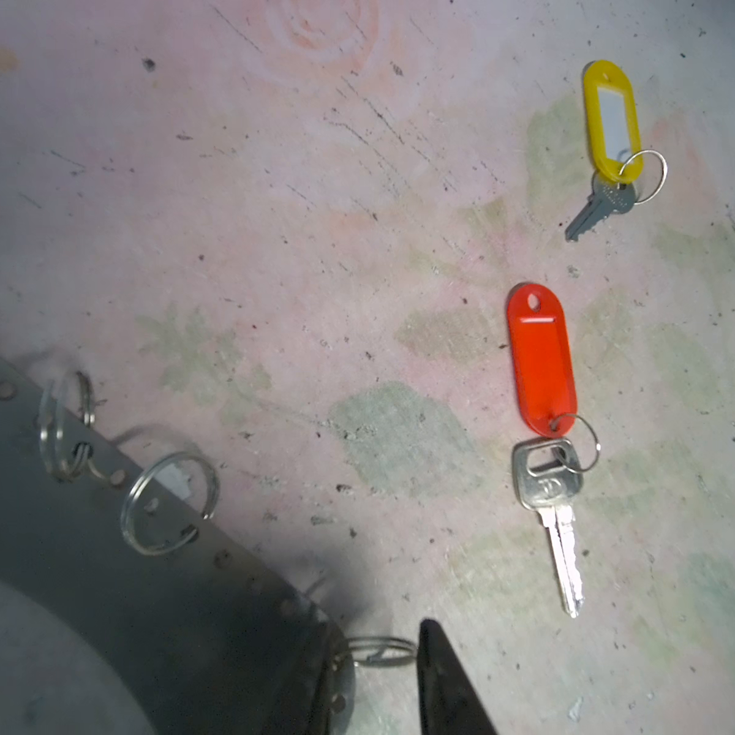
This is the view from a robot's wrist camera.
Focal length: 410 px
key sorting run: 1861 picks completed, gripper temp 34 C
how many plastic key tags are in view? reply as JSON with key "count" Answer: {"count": 2}
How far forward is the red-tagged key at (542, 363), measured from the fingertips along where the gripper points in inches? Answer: 2.6in
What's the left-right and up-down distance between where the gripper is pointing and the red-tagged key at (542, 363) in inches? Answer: right 2.3in; up 1.4in
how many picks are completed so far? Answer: 1861 picks
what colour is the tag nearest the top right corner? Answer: It's yellow with a white label insert.
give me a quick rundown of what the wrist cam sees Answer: Keys with plastic tags are lying on a worn, scuffed surface with a faded leaf and flower pattern. A grey metal plate with holes along its edge and metal rings through some of them fills the lower left. Dark gripper tips show at the bottom edge.
